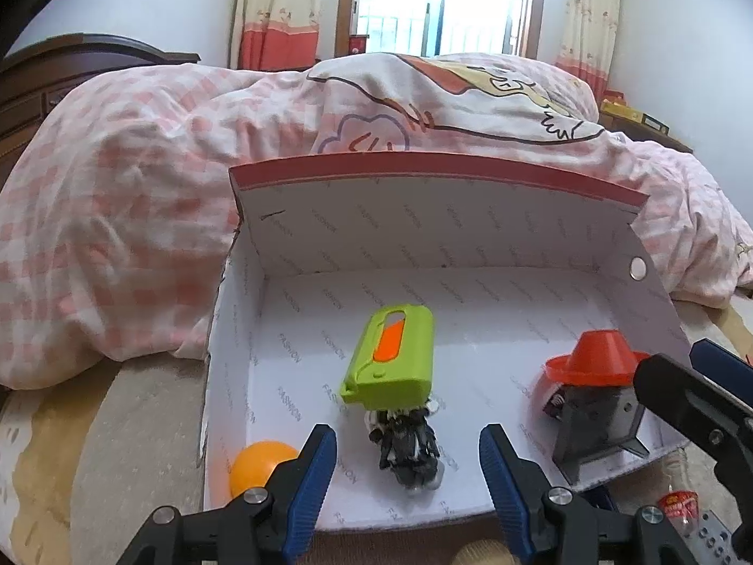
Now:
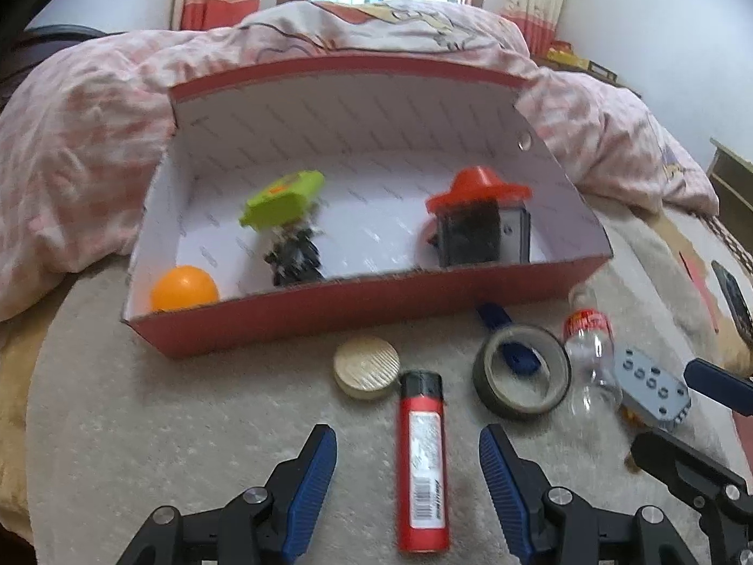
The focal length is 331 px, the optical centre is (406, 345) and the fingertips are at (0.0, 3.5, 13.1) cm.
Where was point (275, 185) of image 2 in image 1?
[378, 335]
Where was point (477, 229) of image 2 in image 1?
[595, 404]
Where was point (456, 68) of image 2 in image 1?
[581, 181]
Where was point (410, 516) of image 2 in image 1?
out of view
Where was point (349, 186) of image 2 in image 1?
[455, 320]
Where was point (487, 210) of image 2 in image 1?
[613, 388]
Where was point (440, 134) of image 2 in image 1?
[551, 252]
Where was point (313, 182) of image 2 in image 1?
[426, 342]
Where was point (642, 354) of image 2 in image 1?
[714, 517]
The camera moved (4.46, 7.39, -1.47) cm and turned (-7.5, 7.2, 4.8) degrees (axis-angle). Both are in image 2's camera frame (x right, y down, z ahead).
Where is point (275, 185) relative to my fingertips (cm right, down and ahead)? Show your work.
Match in image 1: (378, 335)
Lens distortion: too large to triangulate
Depth ≈ 17.4 cm
Right of the camera ≈ -8.0 cm
Down from the camera ≈ -9.7 cm
From the fingertips = (right, down, depth) − fingertips = (-8.0, -9.7, 17.4) − (0.0, 3.5, 13.1) = (-8.0, -13.2, 4.3) cm
If I closed now, would that point be between the fingertips? no
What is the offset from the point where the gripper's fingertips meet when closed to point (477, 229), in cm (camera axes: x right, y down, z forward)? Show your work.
Match in image 1: (595, 404)
Lens distortion: too large to triangulate
Depth ≈ 18.4 cm
Right of the camera ≈ 4.2 cm
Down from the camera ≈ -6.8 cm
From the fingertips = (right, down, depth) − fingertips = (4.2, -6.8, 18.4) − (0.0, 3.5, 13.1) = (4.2, -10.3, 5.3) cm
If I closed now, would that point be between the fingertips? no
